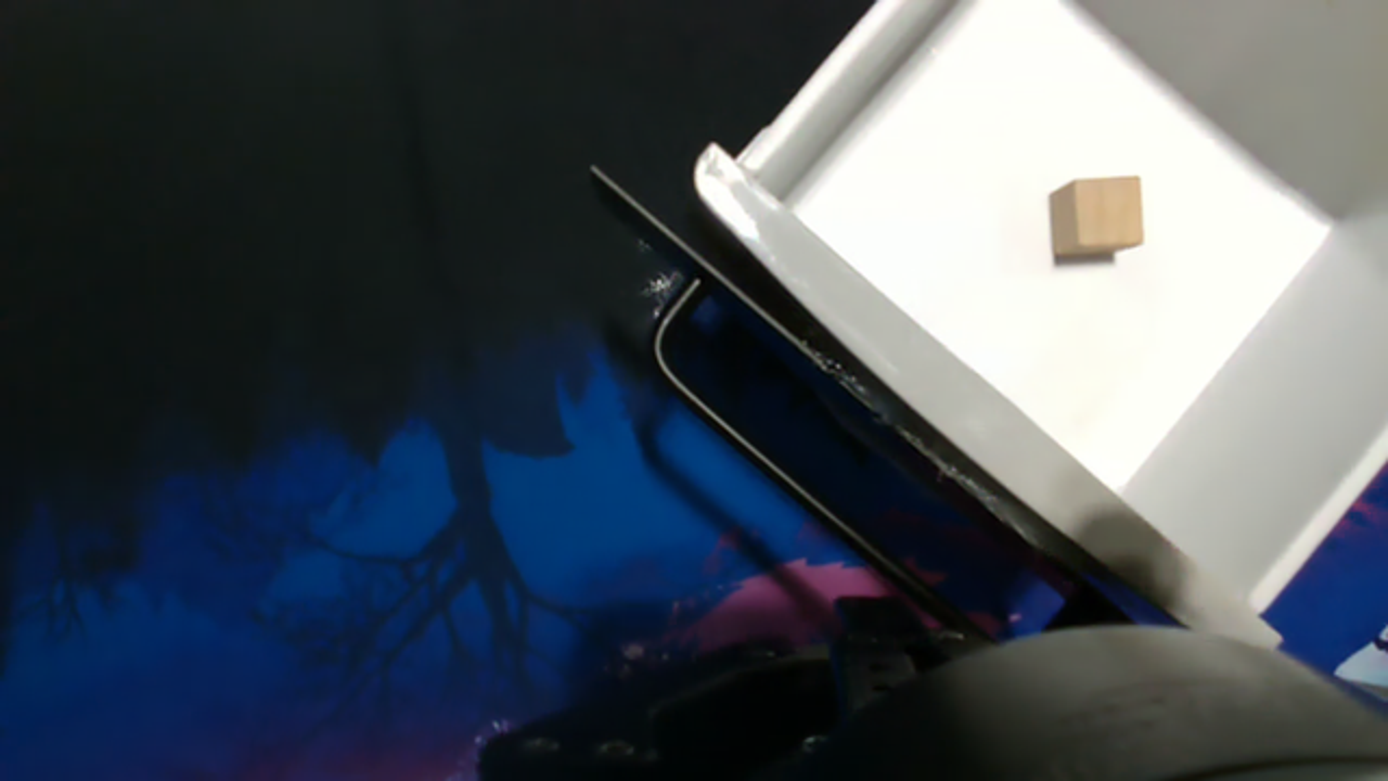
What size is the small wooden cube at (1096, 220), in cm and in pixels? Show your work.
Real span ~ 2.2 cm
Opposite edges: (1093, 179), (1099, 254)
Span in the image = sqrt((1099 - 1093)**2 + (254 - 179)**2) = 75 px
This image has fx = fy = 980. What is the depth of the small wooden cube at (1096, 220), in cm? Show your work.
Depth = focal length * real span / span in the image = 980 * 2.2 / 75 = 28.7 cm
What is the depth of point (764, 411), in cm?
39.8
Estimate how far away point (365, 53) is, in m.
0.39
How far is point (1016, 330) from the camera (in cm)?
30.2
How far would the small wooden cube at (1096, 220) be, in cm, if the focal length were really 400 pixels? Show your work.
Depth = focal length * real span / span in the image = 400 * 2.2 / 75 = 11.7 cm
